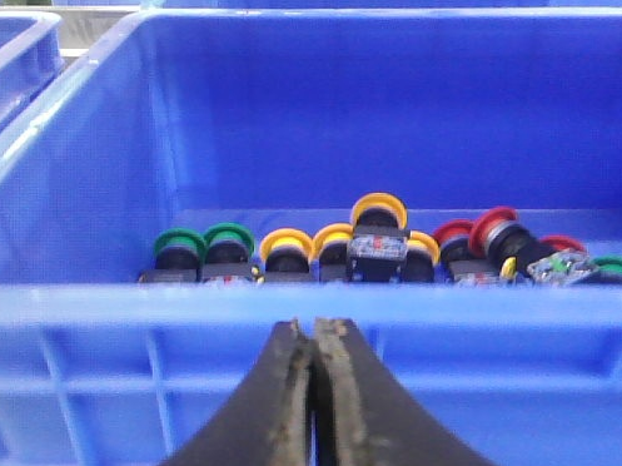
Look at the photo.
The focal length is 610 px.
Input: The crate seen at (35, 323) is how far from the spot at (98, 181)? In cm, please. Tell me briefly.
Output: Around 17.7 cm.
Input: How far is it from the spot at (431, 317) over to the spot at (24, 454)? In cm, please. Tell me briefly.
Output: Somewhere around 14.3 cm.
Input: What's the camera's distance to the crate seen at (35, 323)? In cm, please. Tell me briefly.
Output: It's 16.6 cm away.
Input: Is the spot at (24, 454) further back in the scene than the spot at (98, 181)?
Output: no
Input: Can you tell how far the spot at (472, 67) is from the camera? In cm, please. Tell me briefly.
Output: 43.9 cm, roughly.
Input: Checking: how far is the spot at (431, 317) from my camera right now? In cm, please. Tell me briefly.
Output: Maybe 16.5 cm.
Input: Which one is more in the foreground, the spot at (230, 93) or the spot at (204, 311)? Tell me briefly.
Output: The spot at (204, 311) is in front.
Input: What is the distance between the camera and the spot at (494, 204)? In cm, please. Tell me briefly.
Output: 50.7 cm.
